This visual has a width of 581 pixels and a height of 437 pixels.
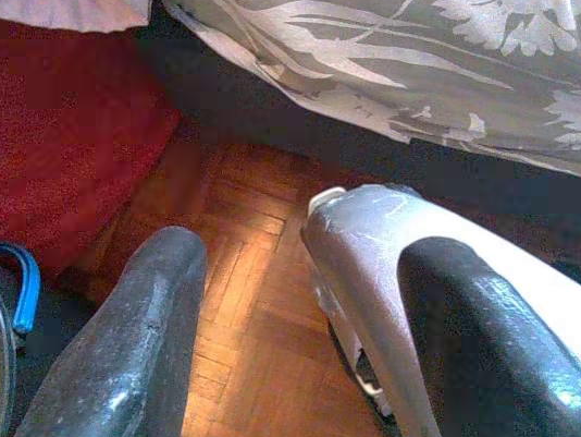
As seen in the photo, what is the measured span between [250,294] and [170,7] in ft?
1.250

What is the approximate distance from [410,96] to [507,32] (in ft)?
0.335

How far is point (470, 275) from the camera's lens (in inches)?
3.10

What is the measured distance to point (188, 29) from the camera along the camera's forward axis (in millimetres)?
448

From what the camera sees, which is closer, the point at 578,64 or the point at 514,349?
the point at 514,349

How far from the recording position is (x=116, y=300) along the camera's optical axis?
0.067m

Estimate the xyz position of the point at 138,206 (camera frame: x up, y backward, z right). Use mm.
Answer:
(18, -672, -237)

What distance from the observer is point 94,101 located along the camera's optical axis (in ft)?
1.795

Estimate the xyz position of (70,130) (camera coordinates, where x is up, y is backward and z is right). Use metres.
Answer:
(0.108, -0.527, -0.271)

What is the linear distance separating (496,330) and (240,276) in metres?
0.588

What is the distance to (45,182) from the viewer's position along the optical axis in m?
0.522

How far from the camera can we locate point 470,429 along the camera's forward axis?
71mm

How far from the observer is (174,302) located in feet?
0.227

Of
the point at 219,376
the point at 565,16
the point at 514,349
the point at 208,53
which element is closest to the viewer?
the point at 514,349

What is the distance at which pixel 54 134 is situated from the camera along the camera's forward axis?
0.511m

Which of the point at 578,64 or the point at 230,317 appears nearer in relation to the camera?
the point at 578,64

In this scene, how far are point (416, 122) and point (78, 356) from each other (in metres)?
0.419

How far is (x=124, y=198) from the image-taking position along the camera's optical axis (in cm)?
65.3

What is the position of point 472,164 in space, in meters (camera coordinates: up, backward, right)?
(0.058, -0.481, 0.194)

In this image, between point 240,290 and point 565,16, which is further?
point 240,290

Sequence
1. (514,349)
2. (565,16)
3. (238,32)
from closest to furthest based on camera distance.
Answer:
(514,349), (565,16), (238,32)

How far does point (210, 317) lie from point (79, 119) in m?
0.318

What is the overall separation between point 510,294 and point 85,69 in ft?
1.849
